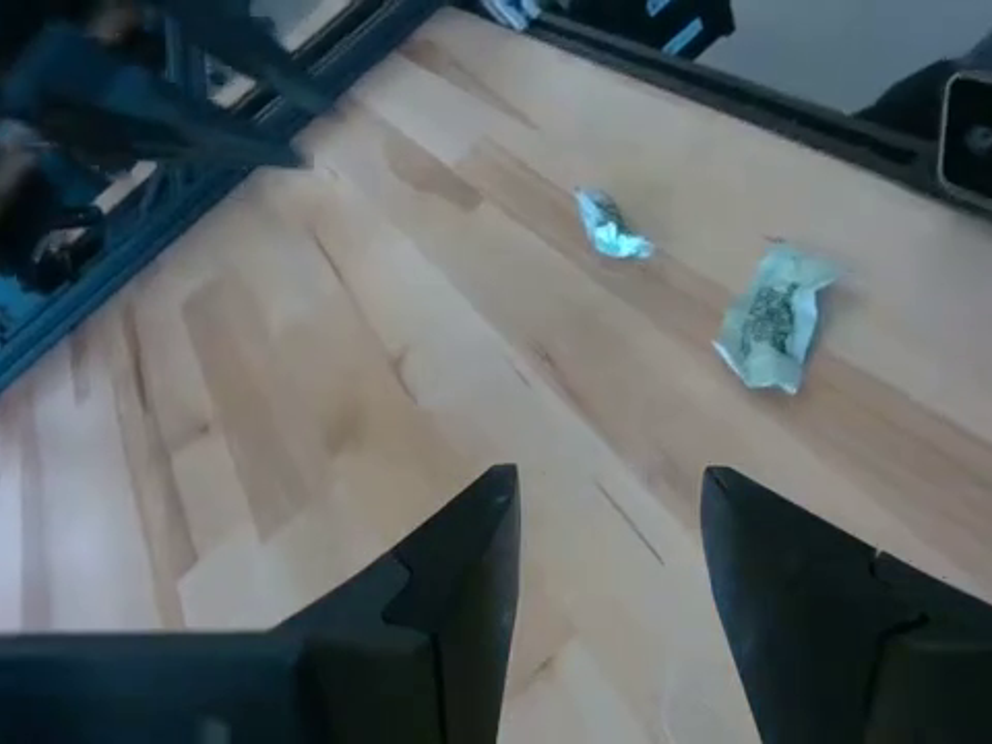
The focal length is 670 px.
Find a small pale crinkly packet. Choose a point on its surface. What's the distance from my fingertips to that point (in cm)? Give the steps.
Where the fingertips would meet: pixel (613, 495), depth ≈ 11.0 cm
Small pale crinkly packet: pixel (767, 327), depth ≈ 22.1 cm
Ahead = object depth - fingertip depth = 22.1 - 11.0 = 11.1 cm
Right of the fingertips ≈ 6.1 cm
Down from the fingertips ≈ -3.6 cm
Distance = √(ahead² + right² + down²) = √(11.1² + 6.1² + (-3.6)²) = 13.2 cm
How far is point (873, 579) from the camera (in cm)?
6.7
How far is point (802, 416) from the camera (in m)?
0.207
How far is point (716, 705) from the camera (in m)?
0.175
